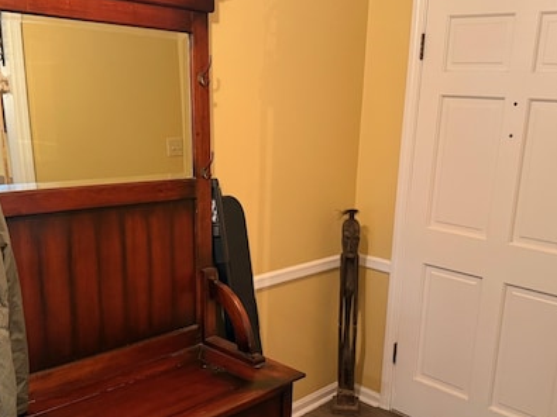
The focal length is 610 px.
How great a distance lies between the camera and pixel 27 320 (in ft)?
5.85

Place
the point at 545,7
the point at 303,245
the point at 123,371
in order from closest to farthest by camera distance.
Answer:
1. the point at 123,371
2. the point at 545,7
3. the point at 303,245

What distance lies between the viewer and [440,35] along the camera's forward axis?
269cm

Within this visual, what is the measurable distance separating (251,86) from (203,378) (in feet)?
3.83

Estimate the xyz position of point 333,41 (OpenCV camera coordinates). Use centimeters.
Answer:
(25, -75, 280)

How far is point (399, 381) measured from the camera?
9.80 feet

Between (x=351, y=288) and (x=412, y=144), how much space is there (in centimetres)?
74

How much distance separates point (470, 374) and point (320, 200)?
106 cm

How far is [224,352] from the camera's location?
2151 millimetres

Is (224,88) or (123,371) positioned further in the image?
(224,88)

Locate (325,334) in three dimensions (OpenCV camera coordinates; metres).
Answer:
(0.24, 0.65, 3.06)

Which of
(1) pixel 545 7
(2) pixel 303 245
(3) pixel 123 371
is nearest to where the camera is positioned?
(3) pixel 123 371

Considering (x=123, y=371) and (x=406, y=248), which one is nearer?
(x=123, y=371)

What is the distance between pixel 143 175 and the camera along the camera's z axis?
80.4 inches

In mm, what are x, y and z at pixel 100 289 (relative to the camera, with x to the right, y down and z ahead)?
(-568, 261, 1944)

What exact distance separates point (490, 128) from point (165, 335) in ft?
5.19

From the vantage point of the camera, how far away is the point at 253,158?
2.55 m

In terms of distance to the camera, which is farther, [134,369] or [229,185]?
[229,185]

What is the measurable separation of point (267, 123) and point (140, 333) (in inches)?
40.5

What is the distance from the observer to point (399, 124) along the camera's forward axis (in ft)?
9.42

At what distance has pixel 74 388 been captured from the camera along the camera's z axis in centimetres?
188

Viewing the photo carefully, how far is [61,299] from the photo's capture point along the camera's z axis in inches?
73.0

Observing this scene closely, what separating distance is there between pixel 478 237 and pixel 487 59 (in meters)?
0.75
